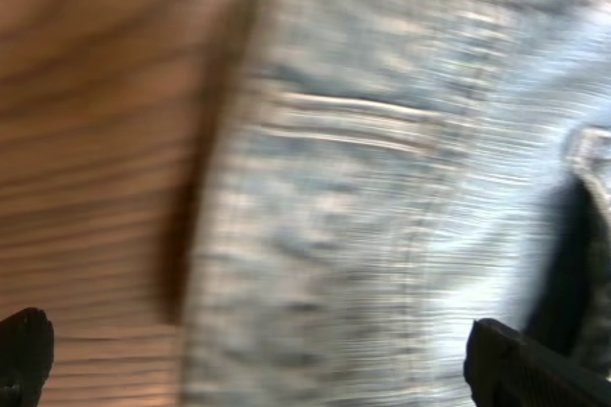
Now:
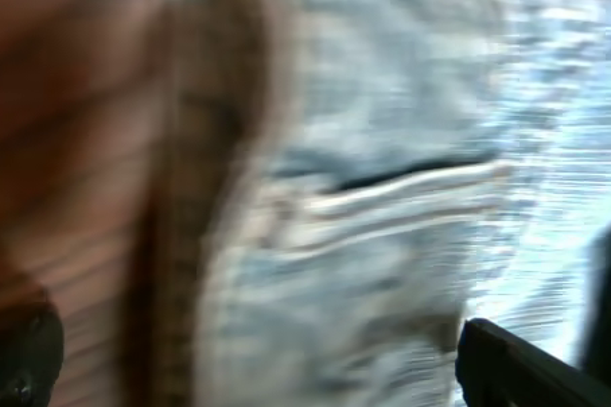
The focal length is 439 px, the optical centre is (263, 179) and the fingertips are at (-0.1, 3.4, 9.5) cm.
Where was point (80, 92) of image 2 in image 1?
[171, 45]
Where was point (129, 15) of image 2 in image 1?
[206, 2]
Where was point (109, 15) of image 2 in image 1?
[195, 1]
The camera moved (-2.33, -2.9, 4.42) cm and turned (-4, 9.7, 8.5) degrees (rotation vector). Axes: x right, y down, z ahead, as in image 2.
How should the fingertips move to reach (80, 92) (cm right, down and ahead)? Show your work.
In image 1: (171, 45)
Lens distortion: small
Corrected for the turn = (171, 45) rotated by (4, -9.7, -8.5) degrees = (63, 24)
Disparity in y = 24 − 92 = -68 px
Pixels from centre = 24 − 179 = -155 px
Depth = (focal length × move down − pixels from centre × move ahead) ÷ disparity = (439 × (-2.9) − (-155) × 4.42) ÷ (-68) = (-1273.1 − (-685.1)) ÷ (-68) = -588 ÷ (-68) = 8.6 cm
Right of the camera = (x − centre x) × depth ÷ focal length = (80 − 263) × 8.6 ÷ 439 = -3.6 cm
Down from the camera = (y − centre y) × depth ÷ focal length = (92 − 179) × 8.6 ÷ 439 = -1.7 cm
Offset = (right, down, depth) − fingertips = (-3.6, -1.7, 8.6) − (-0.1, 3.4, 9.5) = (-3.5, -5.1, -0.9) cm
Between the fingers? no
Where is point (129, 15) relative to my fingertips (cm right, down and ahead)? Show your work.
In image 1: (206, 2)
Lens distortion: small
Corrected for the turn = (206, 2) rotated by (4, -9.7, -8.5) degrees = (95, -26)
Disparity in y = -26 − 15 = -41 px
Pixels from centre = -26 − 179 = -205 px
Depth = (focal length × move down − pixels from centre × move ahead) ÷ disparity = (439 × (-2.9) − (-205) × 4.42) ÷ (-41) = (-1273.1 − (-906.1)) ÷ (-41) = -367 ÷ (-41) = 9.0 cm
Right of the camera = (x − centre x) × depth ÷ focal length = (129 − 263) × 9.0 ÷ 439 = -2.7 cm
Down from the camera = (y − centre y) × depth ÷ focal length = (15 − 179) × 9.0 ÷ 439 = -3.4 cm
Offset = (right, down, depth) − fingertips = (-2.7, -3.4, 9.0) − (-0.1, 3.4, 9.5) = (-2.6, -6.8, -0.5) cm
Between the fingers? no
